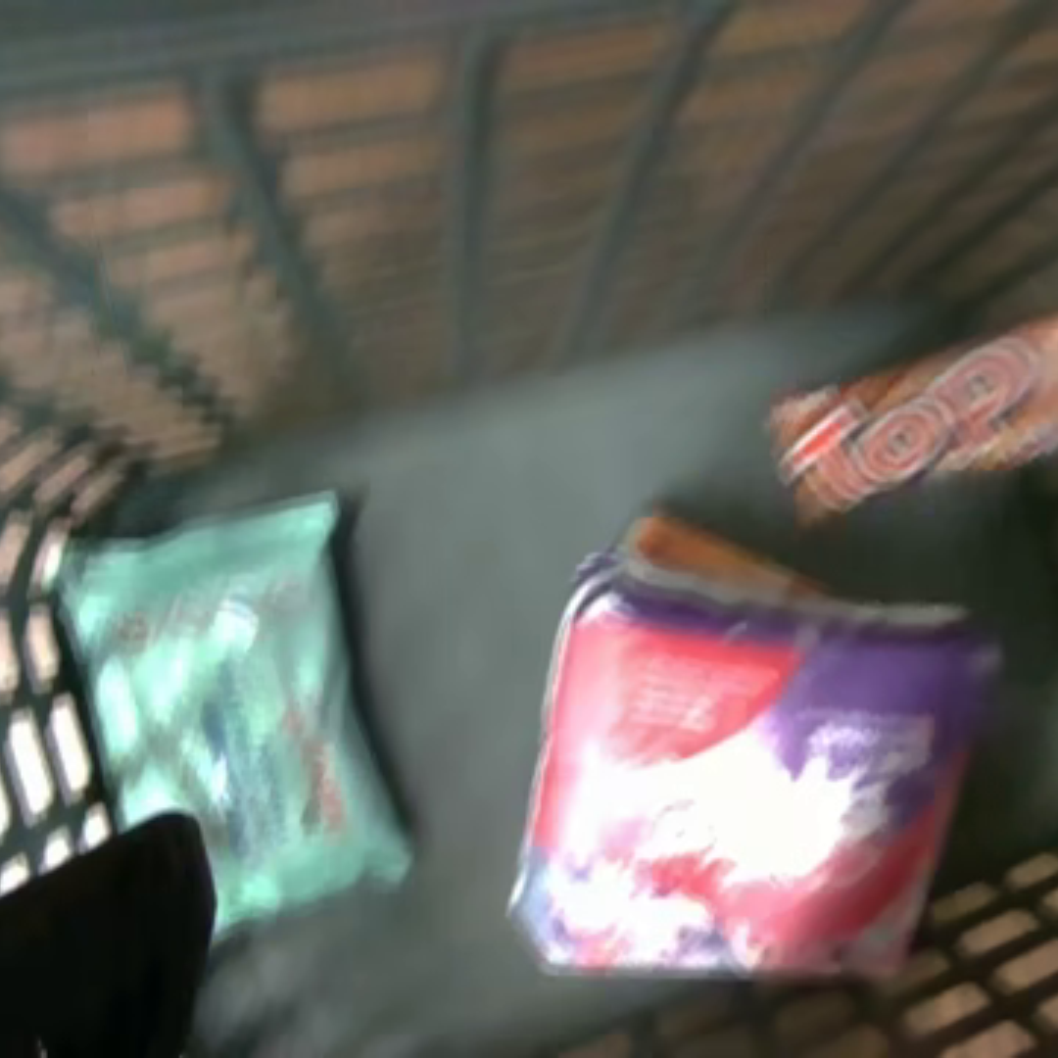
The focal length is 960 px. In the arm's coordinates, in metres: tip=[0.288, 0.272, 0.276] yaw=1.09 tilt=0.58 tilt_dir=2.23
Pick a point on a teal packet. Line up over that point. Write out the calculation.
Teal packet: at (198, 603)
Where the gripper would land: (465, 671)
Error right in the image ≈ -0.089 m
Error up in the image ≈ 0.024 m
Image right, in the arm's axes = (cos(yaw), sin(yaw)) = (cos(1.09), sin(1.09)) = (0.462, 0.887)
Image up, in the arm's axes = (-sin(yaw), cos(yaw)) = (-0.887, 0.462)
Move = error right × image right + error up × image up = -0.089 × (0.462, 0.887) + 0.024 × (-0.887, 0.462) = (-0.062, -0.068) m
New position = tip + move = (0.288, 0.272) + (-0.062, -0.068) = (0.226, 0.204) m
Length of the move = √((-0.062)² + (-0.068)²) = 0.092 m
Lined up before the move (within 0.02 m)? 0.092 ≥ 0.02, so no
